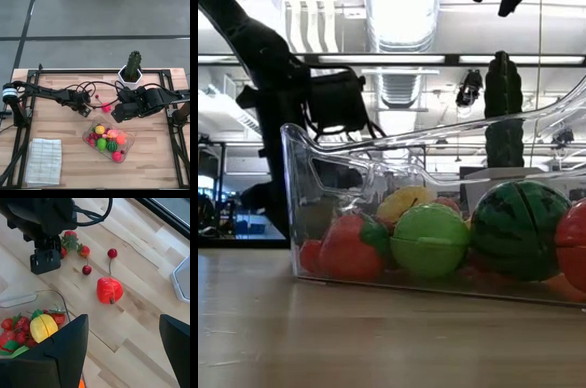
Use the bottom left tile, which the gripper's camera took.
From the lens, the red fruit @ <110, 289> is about 36.8 cm away.
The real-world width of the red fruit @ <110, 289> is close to 5.8 cm.
